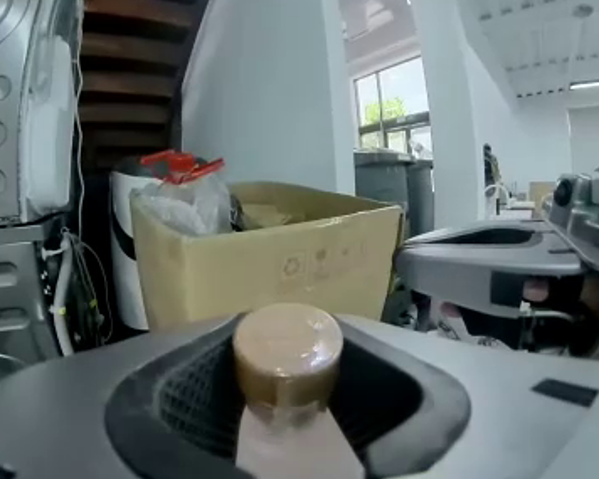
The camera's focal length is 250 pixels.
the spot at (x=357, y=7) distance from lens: 2.86 m
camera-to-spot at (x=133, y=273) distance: 1.04 m
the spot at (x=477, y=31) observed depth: 1.92 m
